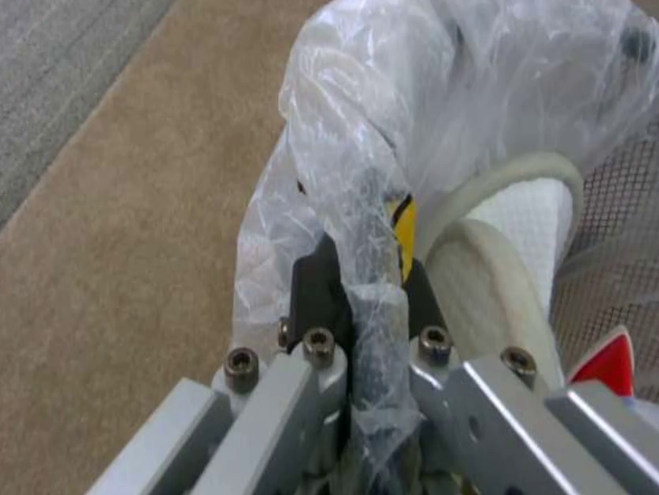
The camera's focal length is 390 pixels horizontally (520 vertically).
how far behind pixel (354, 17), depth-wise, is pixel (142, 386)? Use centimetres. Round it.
Approximately 25 centimetres

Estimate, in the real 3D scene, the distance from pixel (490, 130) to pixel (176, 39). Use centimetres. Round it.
Approximately 65 centimetres

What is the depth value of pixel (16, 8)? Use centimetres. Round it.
Approximately 63 centimetres

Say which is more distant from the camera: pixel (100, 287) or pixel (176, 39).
Pixel (176, 39)

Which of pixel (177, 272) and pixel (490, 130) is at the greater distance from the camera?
Pixel (177, 272)

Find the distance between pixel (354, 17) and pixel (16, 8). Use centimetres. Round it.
Approximately 79 centimetres

